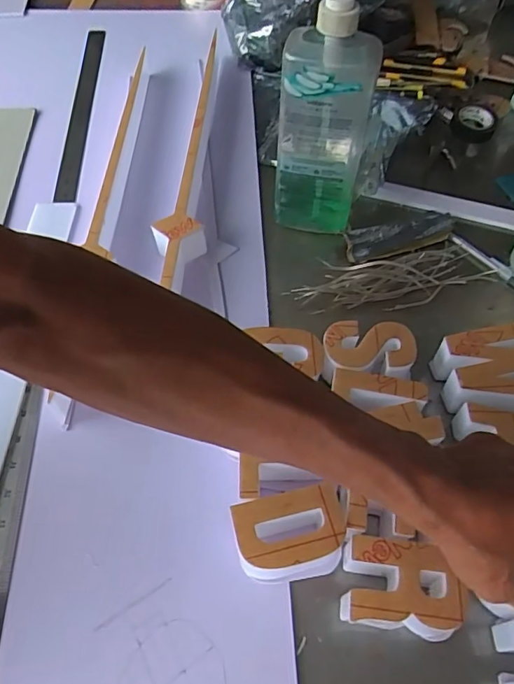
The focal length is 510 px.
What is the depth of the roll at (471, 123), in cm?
71.6
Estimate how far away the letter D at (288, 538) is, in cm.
39.9
